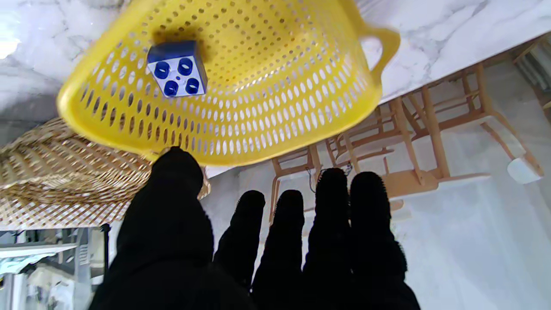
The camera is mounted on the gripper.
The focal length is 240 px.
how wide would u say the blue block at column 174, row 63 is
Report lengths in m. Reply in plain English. Something like 0.035 metres.
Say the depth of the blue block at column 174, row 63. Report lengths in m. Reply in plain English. Looks like 0.155 metres.
